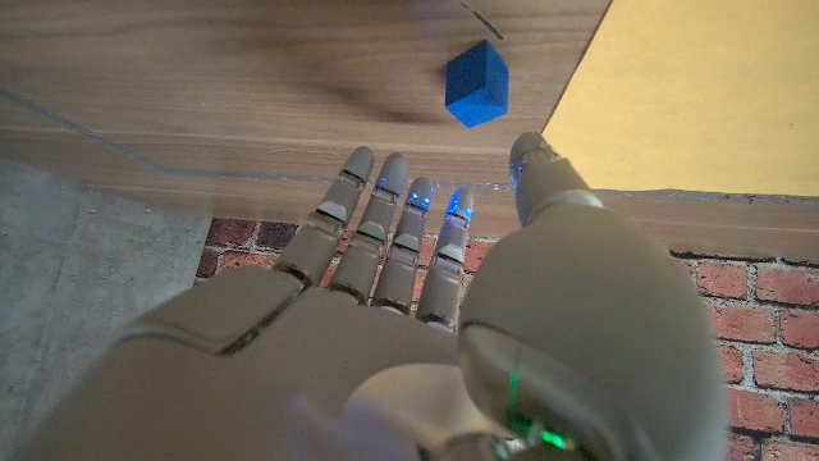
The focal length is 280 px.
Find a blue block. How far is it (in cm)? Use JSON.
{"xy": [476, 69], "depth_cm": 13.8}
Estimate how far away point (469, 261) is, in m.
0.554
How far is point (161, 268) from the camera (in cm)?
57.5
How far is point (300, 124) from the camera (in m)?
0.224
